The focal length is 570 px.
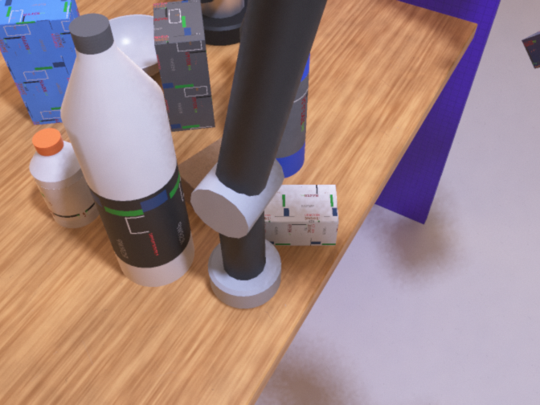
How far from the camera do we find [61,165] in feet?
2.057

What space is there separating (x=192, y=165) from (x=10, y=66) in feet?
0.897

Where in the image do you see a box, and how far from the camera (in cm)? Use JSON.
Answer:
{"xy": [37, 51], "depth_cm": 71.8}

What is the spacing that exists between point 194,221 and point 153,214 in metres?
0.154

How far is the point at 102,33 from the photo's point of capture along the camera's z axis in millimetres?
423

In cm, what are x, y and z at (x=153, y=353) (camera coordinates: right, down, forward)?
(-12.1, 15.7, 59.4)

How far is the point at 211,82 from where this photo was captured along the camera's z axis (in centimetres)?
86.4

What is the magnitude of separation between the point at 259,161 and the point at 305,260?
0.239 metres

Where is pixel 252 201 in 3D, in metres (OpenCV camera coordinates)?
(-0.015, -0.001, 0.497)

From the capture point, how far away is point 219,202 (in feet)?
1.615

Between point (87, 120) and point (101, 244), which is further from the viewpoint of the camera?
point (101, 244)

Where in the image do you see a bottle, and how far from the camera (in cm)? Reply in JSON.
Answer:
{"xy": [61, 180], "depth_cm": 63.0}

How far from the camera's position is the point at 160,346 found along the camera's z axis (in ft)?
1.965

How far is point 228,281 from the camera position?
607mm

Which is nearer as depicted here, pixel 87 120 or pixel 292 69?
pixel 292 69

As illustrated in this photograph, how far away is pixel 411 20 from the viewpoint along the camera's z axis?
0.957m

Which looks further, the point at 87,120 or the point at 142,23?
the point at 142,23

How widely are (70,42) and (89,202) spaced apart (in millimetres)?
206

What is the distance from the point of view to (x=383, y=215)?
153.6 cm
